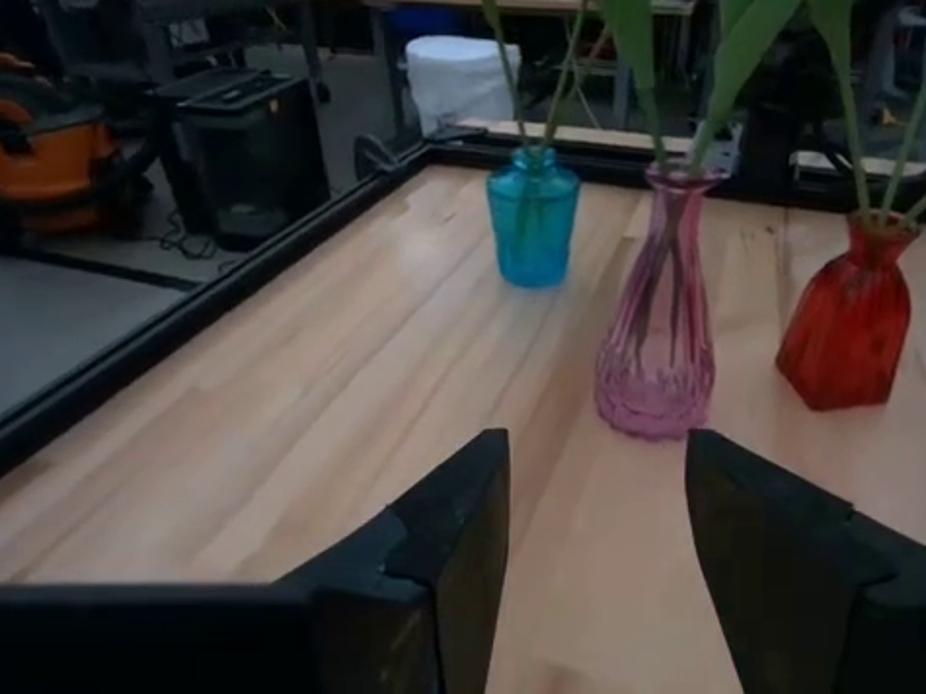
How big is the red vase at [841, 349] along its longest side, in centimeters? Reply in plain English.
The estimate for the length of the red vase at [841, 349] is 10.4 cm.
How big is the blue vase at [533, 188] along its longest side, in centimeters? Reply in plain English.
The estimate for the length of the blue vase at [533, 188] is 10.3 cm.
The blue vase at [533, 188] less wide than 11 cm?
yes
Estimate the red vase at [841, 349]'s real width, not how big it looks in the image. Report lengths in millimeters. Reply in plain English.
Side to side, the width of the red vase at [841, 349] is about 58 mm.
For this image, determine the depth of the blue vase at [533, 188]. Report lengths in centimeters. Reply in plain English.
Relative to the camera, the blue vase at [533, 188] sits at a depth of 45.7 cm.
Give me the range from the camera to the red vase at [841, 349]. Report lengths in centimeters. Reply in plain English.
Relative to the camera, the red vase at [841, 349] sits at a depth of 35.1 cm.
